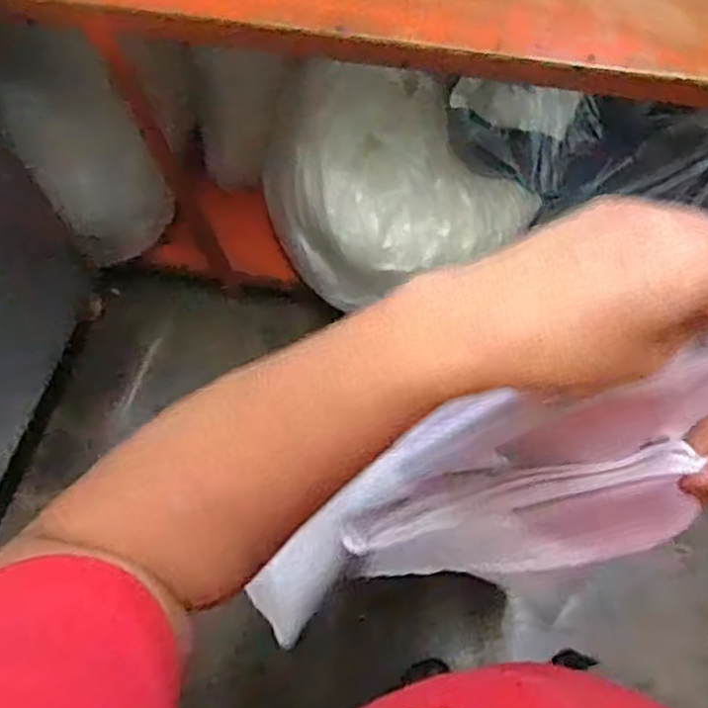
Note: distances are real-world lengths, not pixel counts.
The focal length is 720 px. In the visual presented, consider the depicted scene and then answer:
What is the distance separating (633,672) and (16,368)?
125.0 cm

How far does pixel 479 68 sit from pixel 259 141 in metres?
0.654

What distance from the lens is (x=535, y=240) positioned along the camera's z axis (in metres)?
0.264

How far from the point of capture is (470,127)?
1.125m

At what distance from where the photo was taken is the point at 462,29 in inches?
31.27

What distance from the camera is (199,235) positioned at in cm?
145.1

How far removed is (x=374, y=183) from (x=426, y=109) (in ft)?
0.488

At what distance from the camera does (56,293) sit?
1.487 meters

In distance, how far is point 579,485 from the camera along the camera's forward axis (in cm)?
40.2

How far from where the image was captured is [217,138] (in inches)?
56.21

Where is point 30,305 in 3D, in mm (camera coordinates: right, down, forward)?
(-597, -112, 1455)

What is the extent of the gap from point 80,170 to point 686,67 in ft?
3.681

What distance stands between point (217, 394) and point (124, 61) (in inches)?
46.92

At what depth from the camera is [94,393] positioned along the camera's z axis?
158.5cm

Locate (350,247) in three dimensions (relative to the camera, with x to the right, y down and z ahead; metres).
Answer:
(0.002, -0.185, 1.179)

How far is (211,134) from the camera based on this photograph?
1426 millimetres

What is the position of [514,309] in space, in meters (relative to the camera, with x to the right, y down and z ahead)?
(0.060, -0.018, 0.258)
